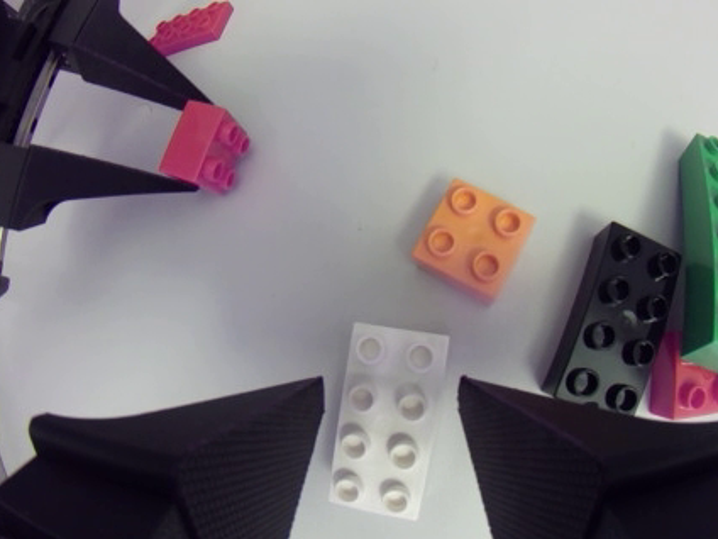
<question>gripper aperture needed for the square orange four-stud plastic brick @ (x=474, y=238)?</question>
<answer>0.031 m</answer>
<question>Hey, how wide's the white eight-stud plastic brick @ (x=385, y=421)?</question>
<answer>0.037 m</answer>
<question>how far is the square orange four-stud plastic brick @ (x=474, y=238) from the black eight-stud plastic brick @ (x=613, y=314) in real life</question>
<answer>0.053 m</answer>
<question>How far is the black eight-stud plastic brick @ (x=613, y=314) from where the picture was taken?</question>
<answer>0.112 m</answer>
